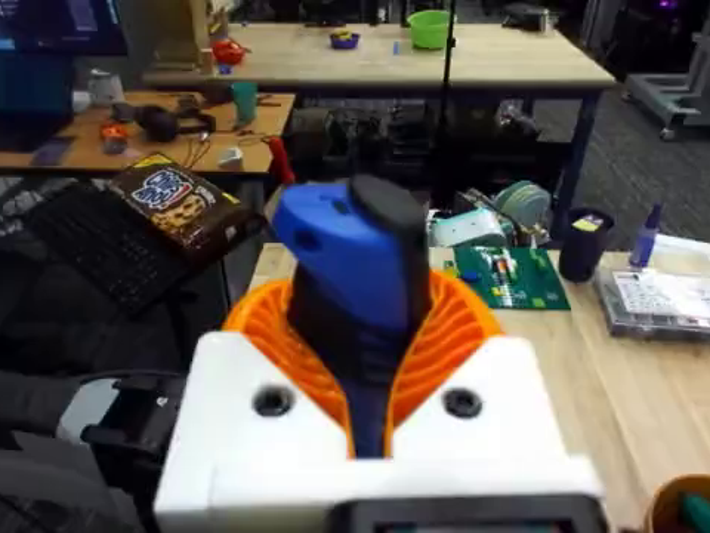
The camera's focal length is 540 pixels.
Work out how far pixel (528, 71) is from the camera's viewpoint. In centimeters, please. 229
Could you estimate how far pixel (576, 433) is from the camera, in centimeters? 66
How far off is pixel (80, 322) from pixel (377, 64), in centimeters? 172
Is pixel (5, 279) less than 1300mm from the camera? Nope.
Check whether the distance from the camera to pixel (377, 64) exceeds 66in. Yep.
